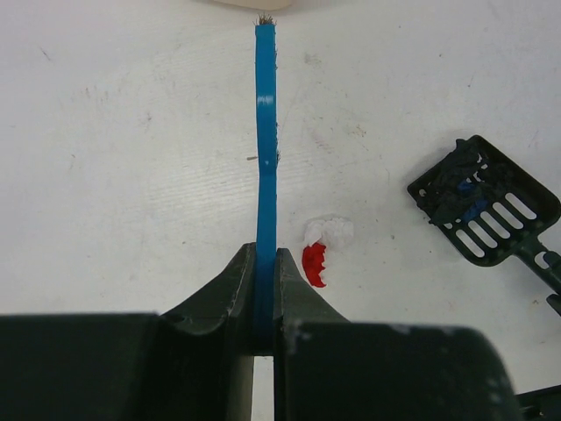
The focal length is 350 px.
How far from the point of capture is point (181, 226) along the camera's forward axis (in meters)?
0.393

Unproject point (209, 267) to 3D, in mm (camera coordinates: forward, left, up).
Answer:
(396, 80, -60)

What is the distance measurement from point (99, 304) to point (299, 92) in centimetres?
33.4

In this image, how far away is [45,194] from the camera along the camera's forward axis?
388 millimetres

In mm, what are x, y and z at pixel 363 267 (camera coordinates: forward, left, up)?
(400, -98, -61)

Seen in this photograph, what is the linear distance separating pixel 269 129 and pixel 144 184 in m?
0.293

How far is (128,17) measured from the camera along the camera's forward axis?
380 mm

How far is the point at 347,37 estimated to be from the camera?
1.268ft

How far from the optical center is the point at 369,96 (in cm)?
39.0

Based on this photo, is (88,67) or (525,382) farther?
(525,382)

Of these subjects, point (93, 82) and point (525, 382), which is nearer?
point (93, 82)

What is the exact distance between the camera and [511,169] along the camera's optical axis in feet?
1.136

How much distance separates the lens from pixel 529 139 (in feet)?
1.300

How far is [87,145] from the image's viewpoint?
1.266ft

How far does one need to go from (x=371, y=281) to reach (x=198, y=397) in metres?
0.364

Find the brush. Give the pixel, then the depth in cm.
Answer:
[265, 132], 13.8 cm

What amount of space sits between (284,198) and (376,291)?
152 mm
